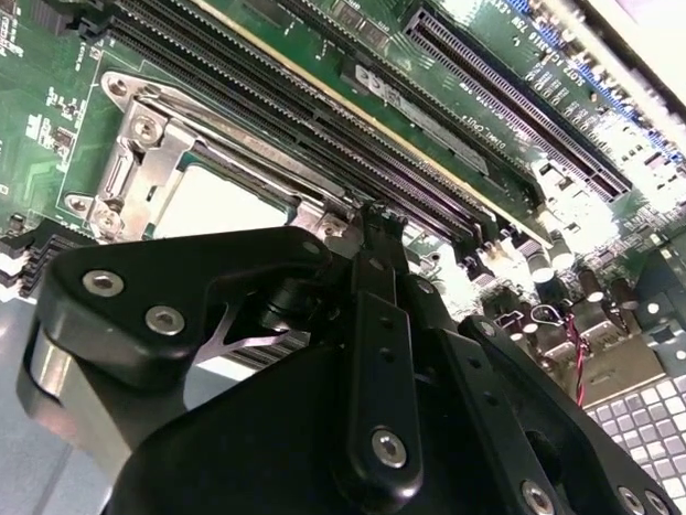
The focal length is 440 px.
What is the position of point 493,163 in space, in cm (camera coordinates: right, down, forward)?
(4.7, -2.9, 13.7)

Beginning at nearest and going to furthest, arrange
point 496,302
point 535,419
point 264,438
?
point 264,438 < point 535,419 < point 496,302

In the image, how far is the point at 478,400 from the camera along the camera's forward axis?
3.19 inches

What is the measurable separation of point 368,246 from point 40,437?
150 millimetres

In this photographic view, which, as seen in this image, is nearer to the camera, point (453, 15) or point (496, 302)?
point (453, 15)

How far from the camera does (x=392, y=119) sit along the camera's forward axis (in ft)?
0.351

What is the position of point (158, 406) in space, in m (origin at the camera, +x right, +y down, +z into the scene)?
(-0.030, 0.024, 0.070)

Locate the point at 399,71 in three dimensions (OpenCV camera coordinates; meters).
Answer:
(0.016, -0.054, 0.125)

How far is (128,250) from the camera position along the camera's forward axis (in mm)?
83

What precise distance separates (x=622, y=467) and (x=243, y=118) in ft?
0.430

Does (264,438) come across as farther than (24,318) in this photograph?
No

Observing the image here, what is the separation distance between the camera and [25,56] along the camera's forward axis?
0.414 feet

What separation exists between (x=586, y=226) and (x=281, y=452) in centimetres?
14.5

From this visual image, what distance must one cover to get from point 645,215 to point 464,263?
0.224 ft

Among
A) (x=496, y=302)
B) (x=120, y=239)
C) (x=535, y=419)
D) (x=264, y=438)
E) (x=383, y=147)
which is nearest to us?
(x=264, y=438)

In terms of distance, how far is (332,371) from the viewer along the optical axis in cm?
8.4

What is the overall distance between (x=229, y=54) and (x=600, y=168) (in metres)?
0.114

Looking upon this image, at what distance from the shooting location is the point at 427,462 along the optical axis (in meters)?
0.073

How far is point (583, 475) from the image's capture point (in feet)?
0.275

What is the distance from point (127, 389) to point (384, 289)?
63 mm

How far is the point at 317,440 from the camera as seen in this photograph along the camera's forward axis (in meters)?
0.069

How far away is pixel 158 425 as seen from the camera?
0.222ft

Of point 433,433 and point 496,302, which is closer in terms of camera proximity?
point 433,433
